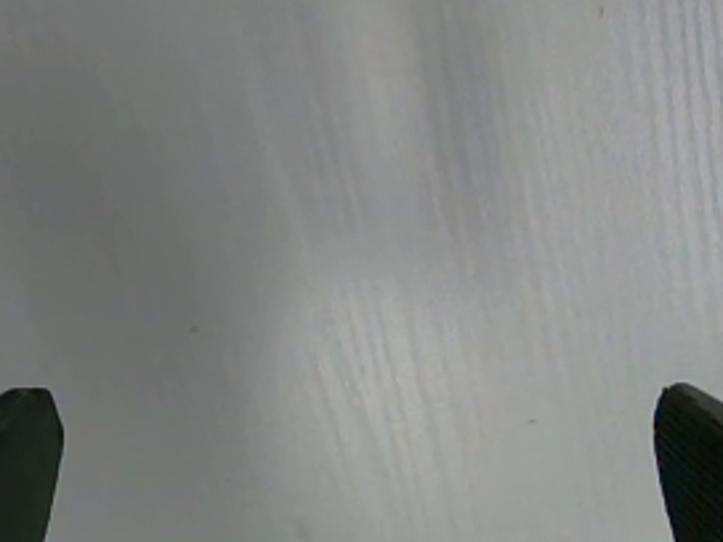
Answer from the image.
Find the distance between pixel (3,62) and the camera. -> The range from the camera to pixel (3,62) is 22.1cm.
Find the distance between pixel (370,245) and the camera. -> The range from the camera to pixel (370,245) is 24.0cm.
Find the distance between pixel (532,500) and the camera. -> The range from the camera to pixel (532,500) is 26.1cm.
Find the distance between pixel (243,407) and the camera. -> The range from the camera to pixel (243,407) is 24.6cm.
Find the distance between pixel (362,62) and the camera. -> The range from the camera to pixel (362,62) is 22.9cm.
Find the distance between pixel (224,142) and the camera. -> The range from the camera to pixel (224,142) is 23.0cm.
